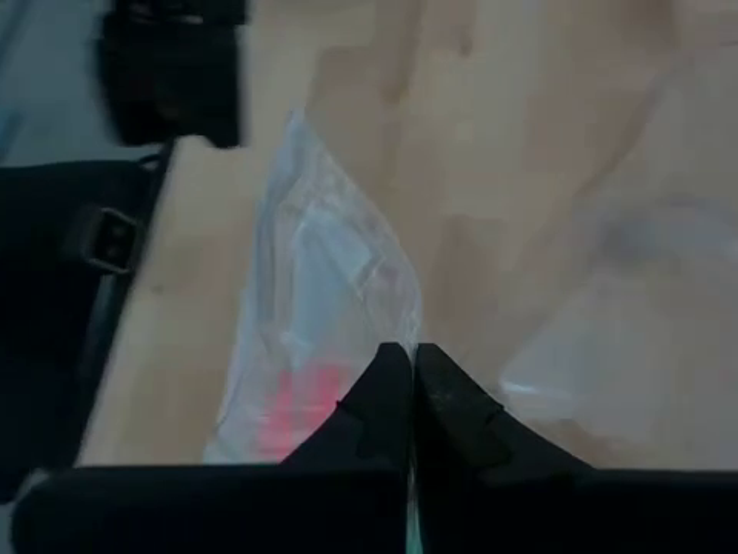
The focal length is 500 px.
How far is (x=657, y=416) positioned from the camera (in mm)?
261

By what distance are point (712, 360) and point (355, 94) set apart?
0.960ft

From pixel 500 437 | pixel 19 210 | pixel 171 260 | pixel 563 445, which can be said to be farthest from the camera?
pixel 19 210

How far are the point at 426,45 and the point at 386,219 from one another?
0.470ft

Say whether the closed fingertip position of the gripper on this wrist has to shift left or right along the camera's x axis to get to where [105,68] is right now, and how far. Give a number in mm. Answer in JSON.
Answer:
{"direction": "left", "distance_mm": 112}

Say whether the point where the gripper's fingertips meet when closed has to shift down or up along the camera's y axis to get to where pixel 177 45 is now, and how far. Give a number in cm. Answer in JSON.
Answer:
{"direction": "up", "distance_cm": 10.9}

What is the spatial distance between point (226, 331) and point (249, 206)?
9.9 cm

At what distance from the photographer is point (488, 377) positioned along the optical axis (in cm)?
29.4

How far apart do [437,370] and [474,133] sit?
0.29 m

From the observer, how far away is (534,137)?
13.00 inches

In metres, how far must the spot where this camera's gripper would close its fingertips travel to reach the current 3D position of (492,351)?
0.20

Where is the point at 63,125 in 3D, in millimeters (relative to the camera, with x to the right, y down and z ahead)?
(-1083, -536, 1734)

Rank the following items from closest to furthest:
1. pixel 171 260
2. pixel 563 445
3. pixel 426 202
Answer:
pixel 563 445
pixel 426 202
pixel 171 260

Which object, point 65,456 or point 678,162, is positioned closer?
point 678,162

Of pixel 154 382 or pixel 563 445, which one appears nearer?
pixel 563 445

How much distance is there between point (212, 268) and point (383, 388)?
1.071ft

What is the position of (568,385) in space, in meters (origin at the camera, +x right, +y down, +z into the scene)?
(0.110, 0.060, 0.279)

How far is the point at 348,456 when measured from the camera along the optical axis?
0.06 metres

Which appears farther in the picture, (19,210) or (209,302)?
(19,210)

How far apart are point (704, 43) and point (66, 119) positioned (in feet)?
6.44

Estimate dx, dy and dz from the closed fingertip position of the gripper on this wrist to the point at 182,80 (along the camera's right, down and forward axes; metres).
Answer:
(-0.077, -0.092, 0.074)

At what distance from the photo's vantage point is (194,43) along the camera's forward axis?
0.19m

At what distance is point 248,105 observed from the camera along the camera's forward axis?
0.42 meters

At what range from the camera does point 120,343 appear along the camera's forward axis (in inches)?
15.33

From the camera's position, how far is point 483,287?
311 millimetres

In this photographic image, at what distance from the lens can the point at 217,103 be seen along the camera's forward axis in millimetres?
180

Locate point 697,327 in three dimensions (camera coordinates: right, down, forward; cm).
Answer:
(17.4, 2.7, 26.8)
